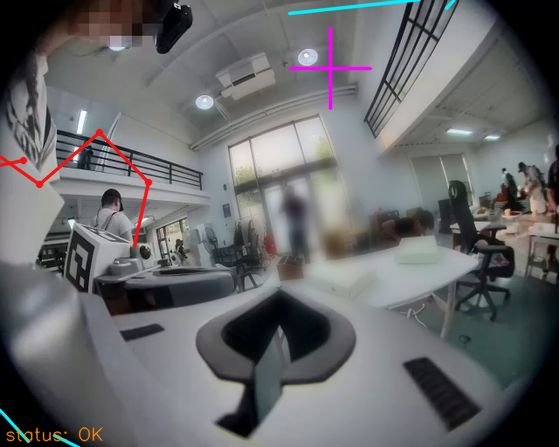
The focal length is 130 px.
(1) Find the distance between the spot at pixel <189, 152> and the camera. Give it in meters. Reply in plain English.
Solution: 4.01m or so.
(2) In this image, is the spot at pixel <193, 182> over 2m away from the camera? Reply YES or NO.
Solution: YES
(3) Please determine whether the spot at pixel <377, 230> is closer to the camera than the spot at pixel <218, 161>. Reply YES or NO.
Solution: YES
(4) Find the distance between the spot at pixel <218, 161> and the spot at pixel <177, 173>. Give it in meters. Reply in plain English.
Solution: Roughly 1.50m in a straight line.
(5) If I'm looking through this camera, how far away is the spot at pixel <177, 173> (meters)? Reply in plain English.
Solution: 3.49m, roughly.
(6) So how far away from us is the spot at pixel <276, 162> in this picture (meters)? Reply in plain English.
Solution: Maybe 4.11m.
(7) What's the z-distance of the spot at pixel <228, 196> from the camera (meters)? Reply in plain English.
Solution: The camera is 4.22m from the spot at pixel <228, 196>.
